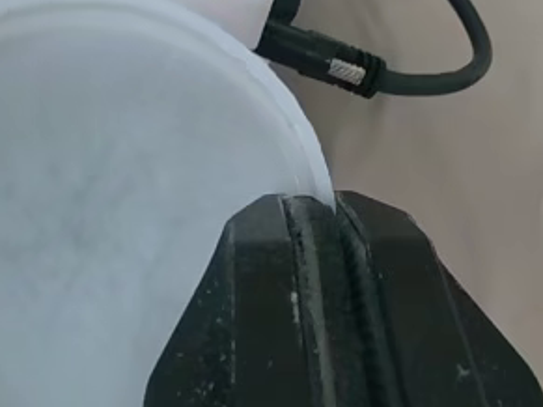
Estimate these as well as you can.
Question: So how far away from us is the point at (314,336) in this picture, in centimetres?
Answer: 6.5 centimetres

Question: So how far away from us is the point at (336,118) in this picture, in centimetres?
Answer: 28.6 centimetres

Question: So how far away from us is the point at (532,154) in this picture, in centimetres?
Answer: 31.5 centimetres

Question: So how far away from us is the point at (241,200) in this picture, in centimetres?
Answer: 10.8 centimetres

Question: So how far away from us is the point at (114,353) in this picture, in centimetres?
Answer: 10.7 centimetres

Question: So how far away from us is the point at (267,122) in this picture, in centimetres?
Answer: 10.2 centimetres

